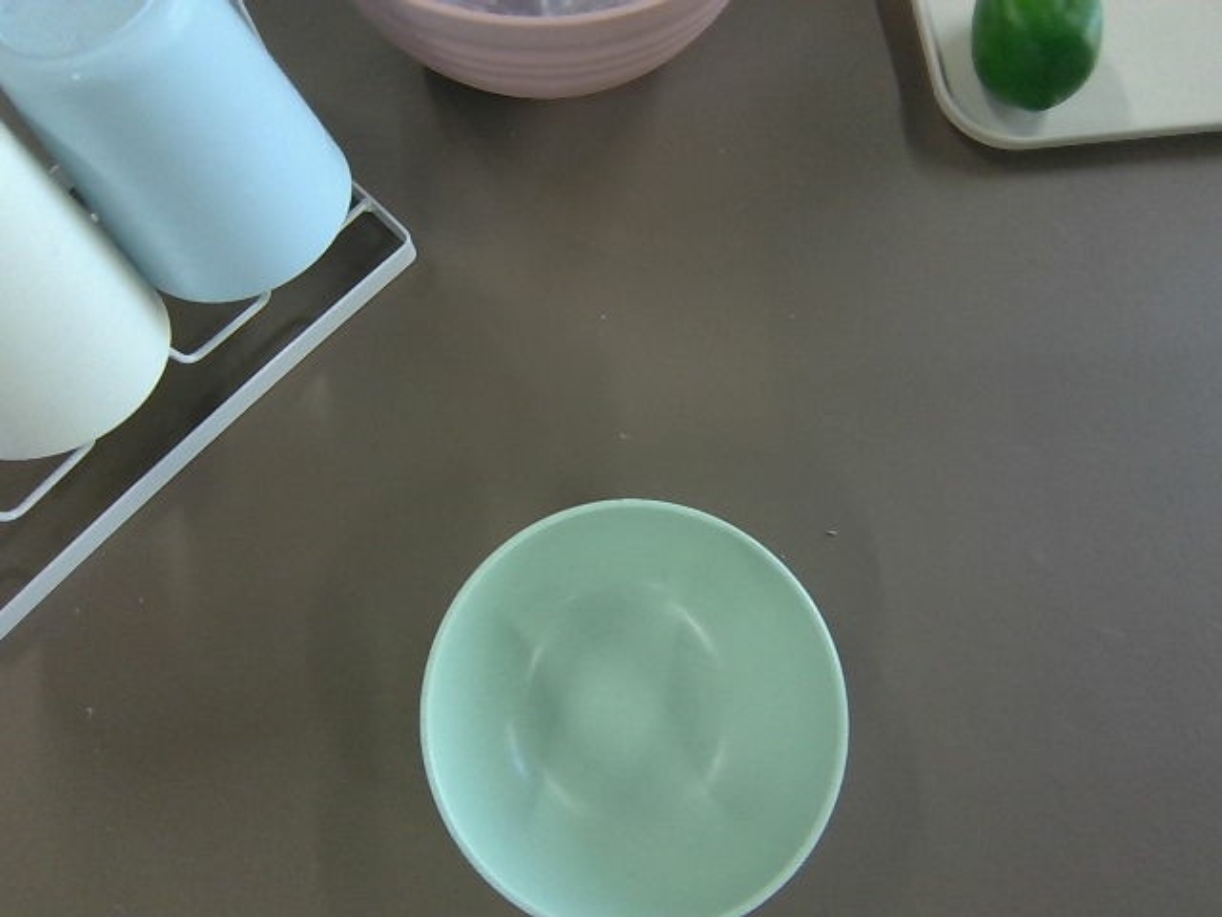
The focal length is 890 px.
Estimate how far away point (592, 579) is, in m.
0.328
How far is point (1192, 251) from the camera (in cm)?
38.9
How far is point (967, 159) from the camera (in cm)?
39.6
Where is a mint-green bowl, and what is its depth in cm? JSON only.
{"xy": [632, 709], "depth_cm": 33.4}
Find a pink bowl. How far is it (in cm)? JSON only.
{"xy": [545, 39], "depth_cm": 30.4}
